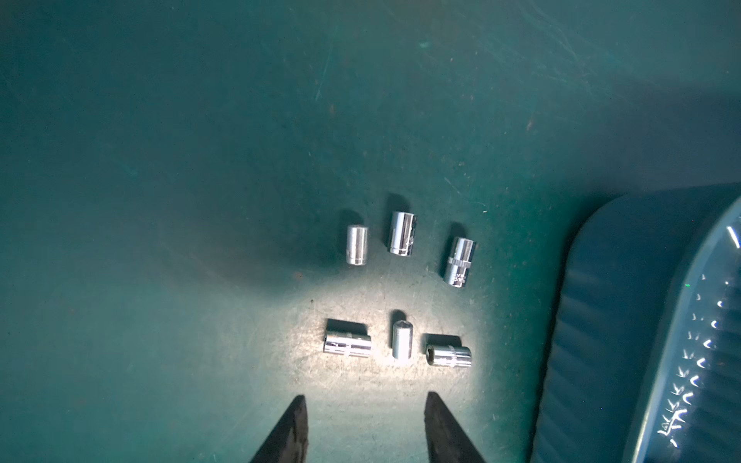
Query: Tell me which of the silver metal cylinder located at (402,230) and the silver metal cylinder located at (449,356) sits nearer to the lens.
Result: the silver metal cylinder located at (402,230)
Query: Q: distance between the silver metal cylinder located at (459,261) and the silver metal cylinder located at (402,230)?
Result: 37 mm
